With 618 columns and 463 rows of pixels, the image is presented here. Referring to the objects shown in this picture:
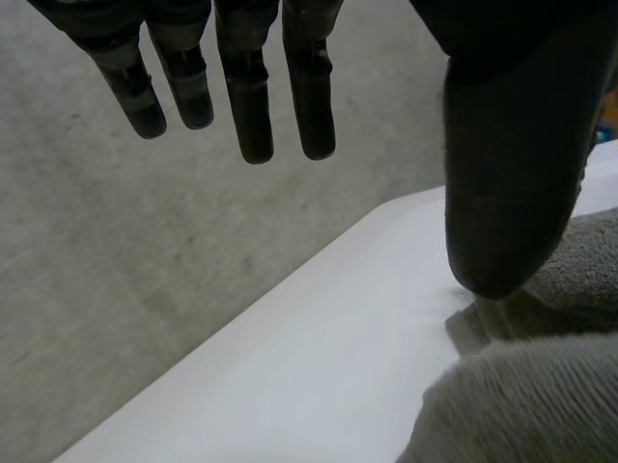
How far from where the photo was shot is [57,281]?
545mm

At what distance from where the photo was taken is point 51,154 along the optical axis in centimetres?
56.4

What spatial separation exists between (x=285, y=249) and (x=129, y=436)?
1.434ft

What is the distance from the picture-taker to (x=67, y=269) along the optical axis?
555 millimetres

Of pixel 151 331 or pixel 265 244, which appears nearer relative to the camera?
pixel 151 331

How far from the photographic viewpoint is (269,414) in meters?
0.378

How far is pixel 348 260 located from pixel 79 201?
17.80 inches

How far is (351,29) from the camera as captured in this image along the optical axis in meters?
1.026

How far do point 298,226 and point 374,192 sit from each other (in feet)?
0.908

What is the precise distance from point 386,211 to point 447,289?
0.468 m

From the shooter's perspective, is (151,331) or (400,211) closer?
(151,331)

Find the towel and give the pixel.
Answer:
[521,404]

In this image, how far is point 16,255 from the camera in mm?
520

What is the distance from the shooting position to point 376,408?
31.8cm

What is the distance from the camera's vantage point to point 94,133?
605 millimetres

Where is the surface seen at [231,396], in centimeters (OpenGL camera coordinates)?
(-9.3, -19.1, -44.4)

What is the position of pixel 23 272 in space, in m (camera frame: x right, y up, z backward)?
(-0.398, -0.053, -0.522)

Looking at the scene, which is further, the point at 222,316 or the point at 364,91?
the point at 364,91
